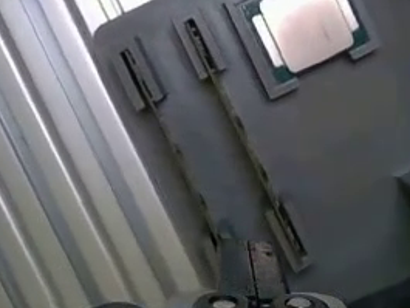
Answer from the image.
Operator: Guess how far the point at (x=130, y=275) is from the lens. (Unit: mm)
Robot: That's 350 mm.
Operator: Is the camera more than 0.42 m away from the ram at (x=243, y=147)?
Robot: No.
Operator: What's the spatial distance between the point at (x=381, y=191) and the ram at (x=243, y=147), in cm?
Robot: Somewhere around 8 cm.
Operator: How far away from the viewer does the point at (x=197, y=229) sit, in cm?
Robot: About 34 cm.
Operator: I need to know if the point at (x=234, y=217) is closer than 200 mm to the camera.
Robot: No.
